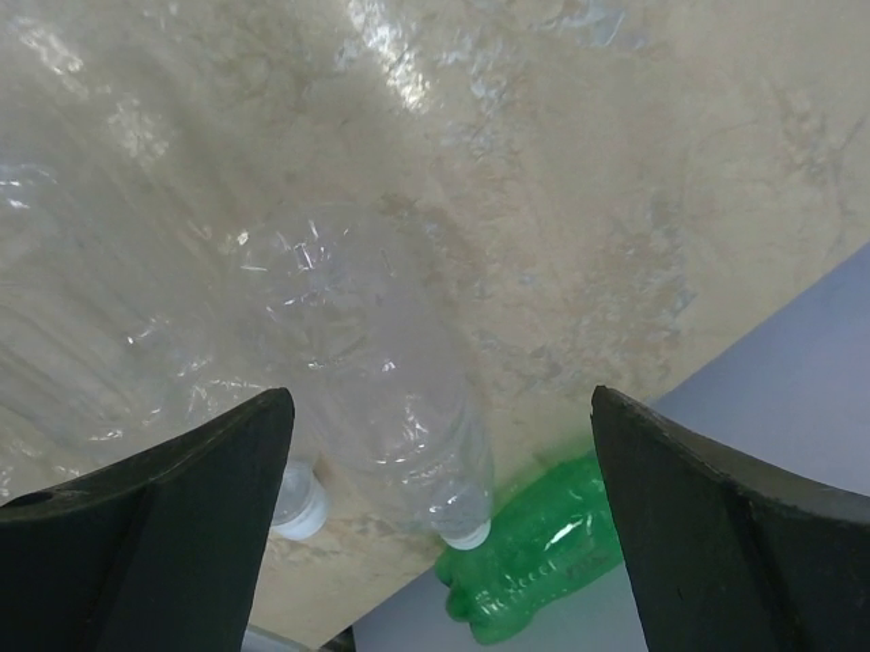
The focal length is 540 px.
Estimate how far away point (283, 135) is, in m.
0.194
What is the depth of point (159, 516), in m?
0.080
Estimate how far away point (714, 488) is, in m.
0.081
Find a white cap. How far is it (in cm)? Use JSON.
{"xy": [306, 523], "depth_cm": 25.6}
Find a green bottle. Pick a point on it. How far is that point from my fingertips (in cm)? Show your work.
Where the fingertips would meet: at (440, 398), depth ≈ 14.9 cm
Green bottle: at (551, 544), depth ≈ 29.6 cm
Forward = object depth − fingertip depth = 29.6 − 14.9 = 14.7 cm
Right of the fingertips ≈ 6.0 cm
Down from the fingertips ≈ 9.9 cm
Straight-line distance = √(forward² + right² + down²) = √(14.7² + 6.0² + 9.9²) = 18.7 cm
